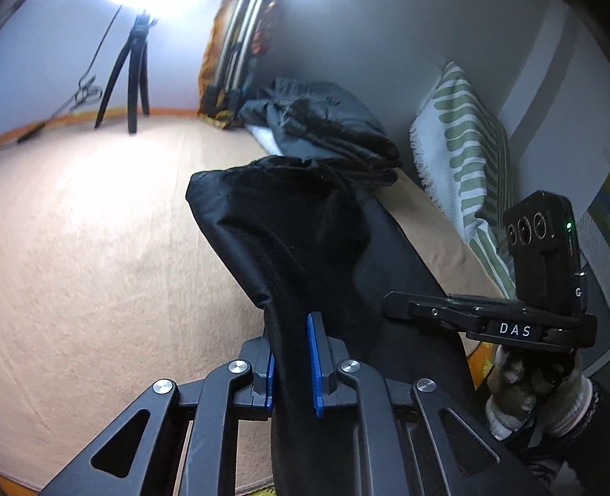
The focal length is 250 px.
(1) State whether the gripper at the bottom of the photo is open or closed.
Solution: Partly open, around dark fabric
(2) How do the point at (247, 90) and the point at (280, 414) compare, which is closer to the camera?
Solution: the point at (280, 414)
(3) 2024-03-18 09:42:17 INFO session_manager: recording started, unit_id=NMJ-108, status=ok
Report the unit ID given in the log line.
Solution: The unit ID in the log line is NMJ-108.
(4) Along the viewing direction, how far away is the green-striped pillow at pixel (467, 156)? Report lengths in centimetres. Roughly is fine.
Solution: roughly 54 centimetres
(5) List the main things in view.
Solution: Black garment, dark clothes pile, striped pillow, small tripod, grippers, gloved hand
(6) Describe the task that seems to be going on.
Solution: Someone seems to be handling or folding a dark piece of clothing with hand-held grippers.
